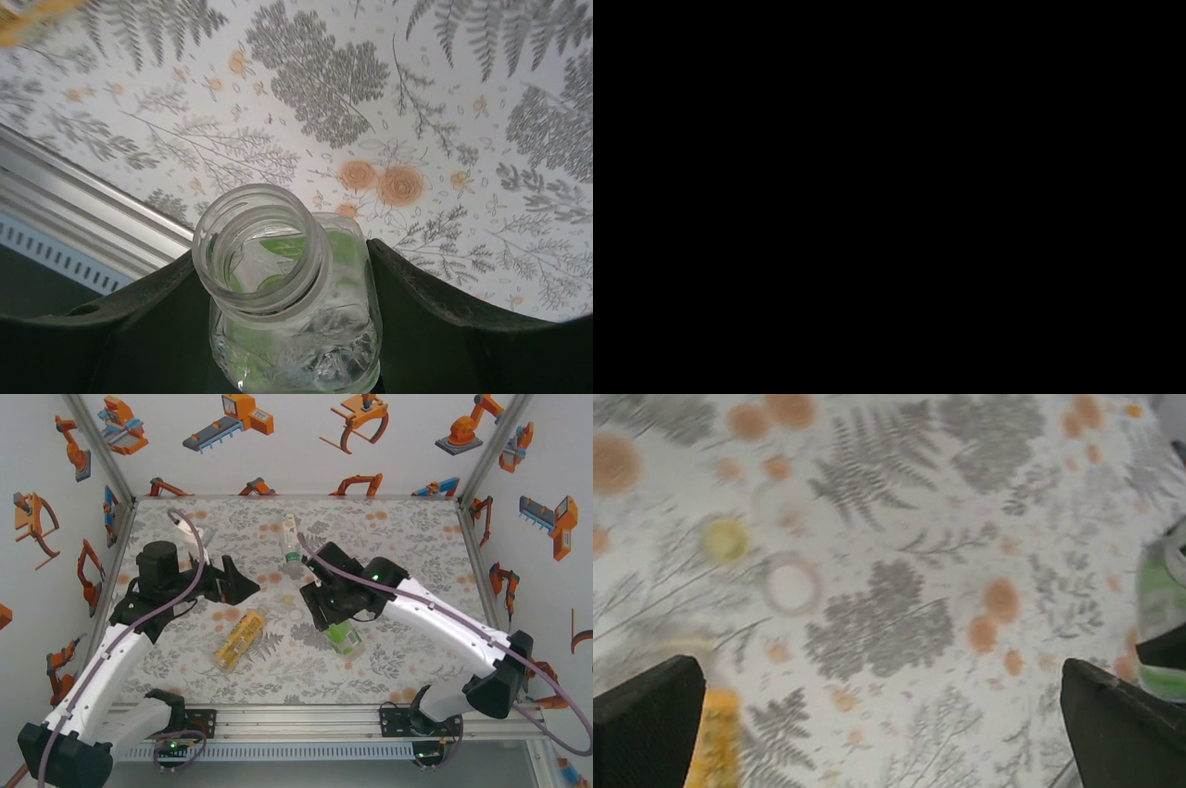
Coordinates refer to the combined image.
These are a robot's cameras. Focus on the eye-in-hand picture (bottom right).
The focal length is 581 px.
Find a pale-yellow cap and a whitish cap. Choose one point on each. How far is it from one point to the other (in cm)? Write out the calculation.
Pale-yellow cap: at (725, 541), depth ~ 39.0 cm
Whitish cap: at (793, 585), depth ~ 40.8 cm
Offset across the image ~ 5.3 cm
Depth offset = 40.8 - 39.0 = 1.8 cm
Distance = sqrt(offset across the image**2 + depth offset**2) = sqrt(5.3**2 + 1.8**2) = 5.6 cm
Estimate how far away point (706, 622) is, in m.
0.371
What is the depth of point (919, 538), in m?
0.475
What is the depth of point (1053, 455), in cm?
59.2
